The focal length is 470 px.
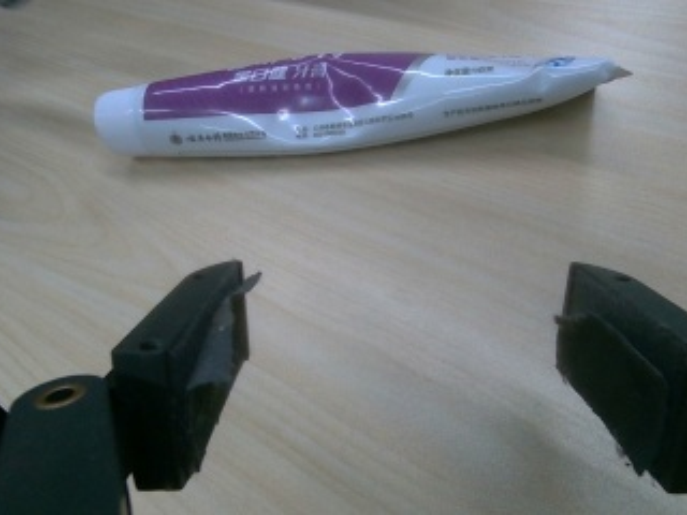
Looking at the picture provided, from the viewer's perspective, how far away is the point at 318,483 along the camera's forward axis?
0.420ft

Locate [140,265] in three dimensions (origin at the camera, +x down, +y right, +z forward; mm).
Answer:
(3, -77, 181)

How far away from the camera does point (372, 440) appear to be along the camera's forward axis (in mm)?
131

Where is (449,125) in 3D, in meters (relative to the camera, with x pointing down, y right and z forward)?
(-0.049, 0.039, 0.171)

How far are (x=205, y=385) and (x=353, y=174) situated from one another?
125mm

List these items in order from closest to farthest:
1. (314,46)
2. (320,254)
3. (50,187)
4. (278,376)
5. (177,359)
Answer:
(177,359)
(278,376)
(320,254)
(50,187)
(314,46)

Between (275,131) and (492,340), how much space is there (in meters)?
0.111

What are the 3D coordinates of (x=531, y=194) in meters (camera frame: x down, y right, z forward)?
(-0.023, 0.067, 0.164)

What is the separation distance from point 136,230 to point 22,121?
4.64 inches

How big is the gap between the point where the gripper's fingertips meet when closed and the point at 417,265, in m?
0.048

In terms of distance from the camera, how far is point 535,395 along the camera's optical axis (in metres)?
0.129

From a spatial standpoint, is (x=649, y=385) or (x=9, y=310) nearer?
(x=649, y=385)

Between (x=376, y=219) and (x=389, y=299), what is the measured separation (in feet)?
0.108

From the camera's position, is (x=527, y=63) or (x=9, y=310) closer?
(x=527, y=63)

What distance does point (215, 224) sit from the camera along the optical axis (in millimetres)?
185

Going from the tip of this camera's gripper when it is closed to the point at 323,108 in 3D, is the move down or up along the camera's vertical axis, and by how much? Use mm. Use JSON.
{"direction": "up", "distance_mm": 63}

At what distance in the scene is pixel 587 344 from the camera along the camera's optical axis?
0.275ft

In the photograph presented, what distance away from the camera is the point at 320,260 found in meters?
0.166

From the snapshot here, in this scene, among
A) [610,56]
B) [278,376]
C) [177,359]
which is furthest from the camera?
[610,56]

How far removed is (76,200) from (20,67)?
0.133 meters

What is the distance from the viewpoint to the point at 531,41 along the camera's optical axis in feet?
0.682

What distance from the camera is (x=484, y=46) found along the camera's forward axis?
21.2 cm

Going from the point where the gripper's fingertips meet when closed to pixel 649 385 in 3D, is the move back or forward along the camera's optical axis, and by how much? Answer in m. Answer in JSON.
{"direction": "back", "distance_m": 0.044}

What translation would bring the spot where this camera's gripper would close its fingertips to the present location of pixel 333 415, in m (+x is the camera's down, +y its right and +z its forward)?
(0.040, -0.016, 0.025)

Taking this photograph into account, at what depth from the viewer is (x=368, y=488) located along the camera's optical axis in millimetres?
125

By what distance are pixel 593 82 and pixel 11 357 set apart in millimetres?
222

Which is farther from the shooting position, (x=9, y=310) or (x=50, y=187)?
(x=50, y=187)
